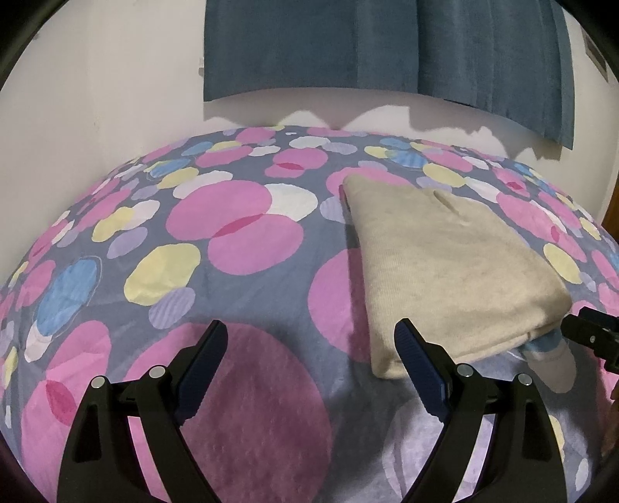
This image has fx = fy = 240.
### How much distance separates the camera from the surface at (x=217, y=219)?
1) 303 mm
2) 529 mm
1)

### Measured from the camera, is the surface at (x=199, y=331) farther than the surface at (x=272, y=66)?
1) Yes
2) No
2)

### How much is the distance from the surface at (x=217, y=219) to the surface at (x=510, y=313)?
1) 43 mm
2) 86 mm
3) 174 mm
4) 350 mm
4)

### Is the surface at (x=360, y=151) nearer than 900 mm to the camera or not?
1) No
2) Yes
2)

### From where this photo was taken, how far away is the surface at (x=510, y=313)?
1) 76 mm
2) 269 mm
3) 143 mm
3)

### Say the depth of the surface at (x=214, y=105).
1) 297 mm
2) 630 mm
3) 204 mm
4) 433 mm
2)

